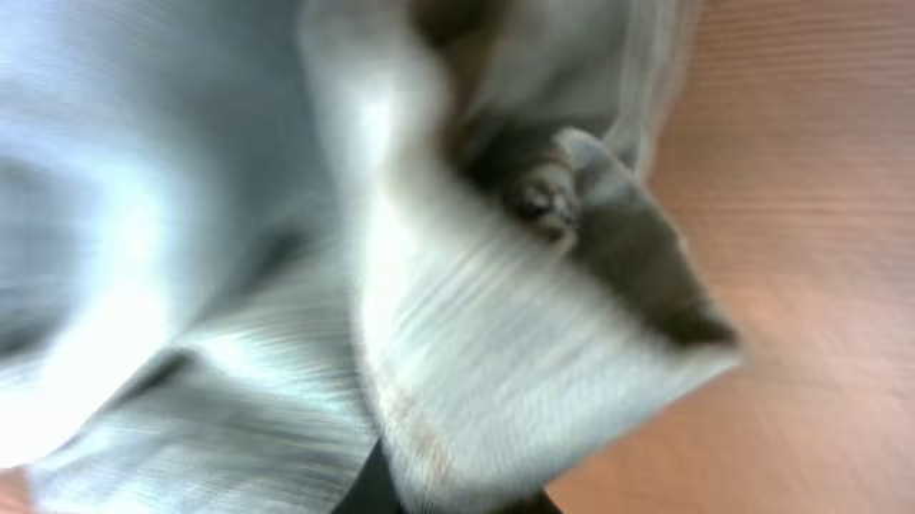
Prompt: Say whether the cloth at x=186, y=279 is less than 0.09 m from the pincer tips.
Response: nope

